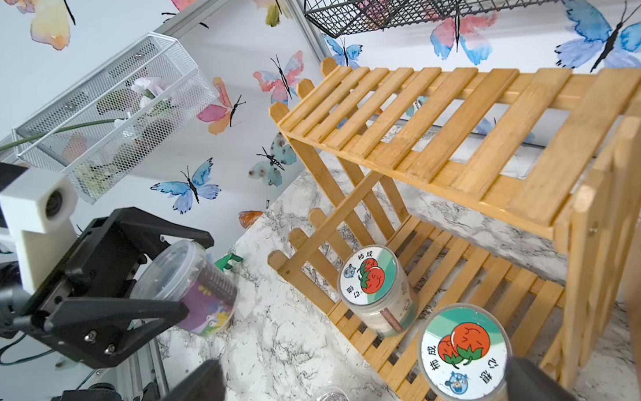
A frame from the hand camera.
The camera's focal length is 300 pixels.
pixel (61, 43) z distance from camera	58.0 centimetres.
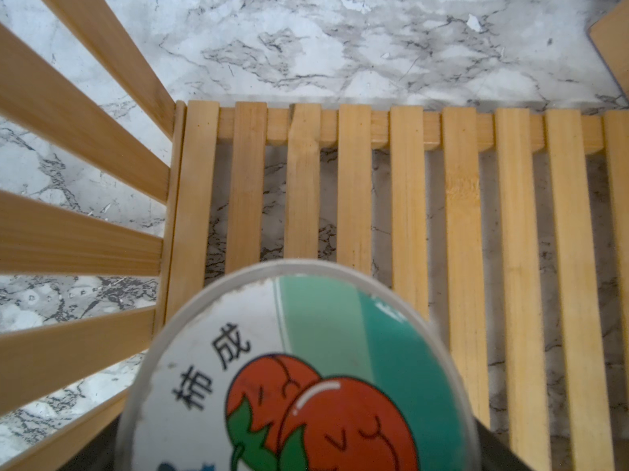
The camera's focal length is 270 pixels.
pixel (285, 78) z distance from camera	18.5 centimetres.
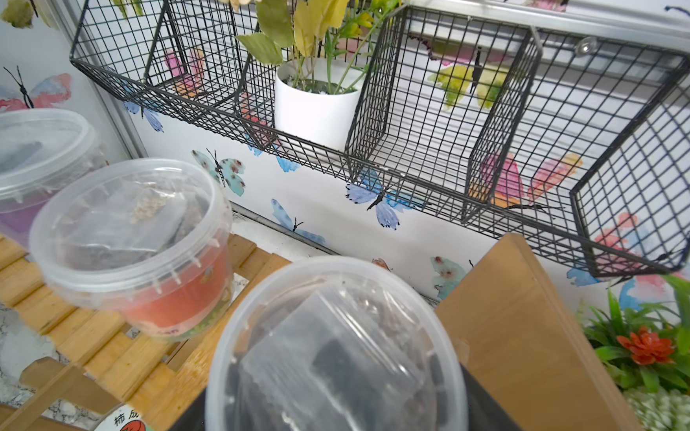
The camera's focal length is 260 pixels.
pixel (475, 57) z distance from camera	28.2 centimetres.
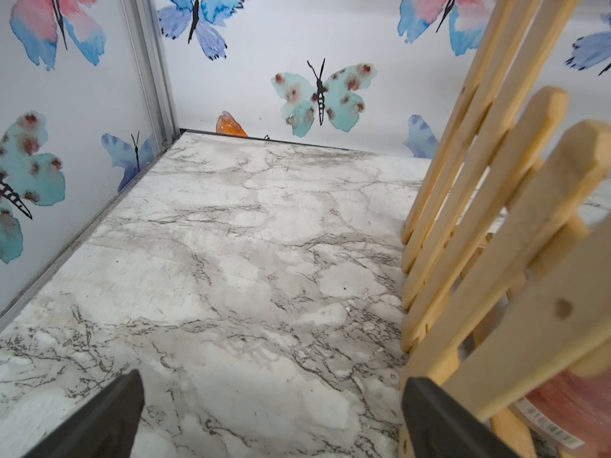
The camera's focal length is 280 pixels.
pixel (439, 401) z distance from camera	8.4 centimetres.
